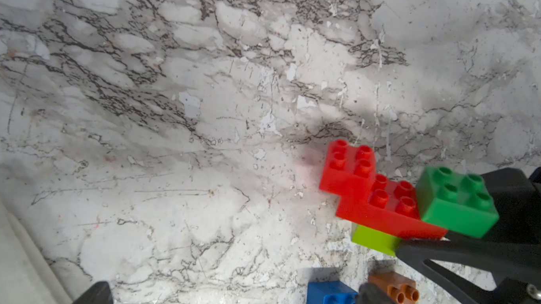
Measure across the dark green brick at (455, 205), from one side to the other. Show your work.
Actual size ~ 3.5 cm
Edge pixels: (449, 230), (464, 174)
Size in the image = sqrt((464 - 449)**2 + (230 - 174)**2) = 58 px
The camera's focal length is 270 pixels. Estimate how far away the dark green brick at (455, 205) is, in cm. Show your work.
Depth = focal length * actual size / size in the image = 270 * 3.5 / 58 = 16.3 cm
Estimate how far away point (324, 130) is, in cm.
21.3
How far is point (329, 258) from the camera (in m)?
0.212
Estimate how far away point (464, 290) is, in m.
0.159
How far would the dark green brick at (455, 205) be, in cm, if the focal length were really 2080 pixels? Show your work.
Depth = focal length * actual size / size in the image = 2080 * 3.5 / 58 = 125.5 cm
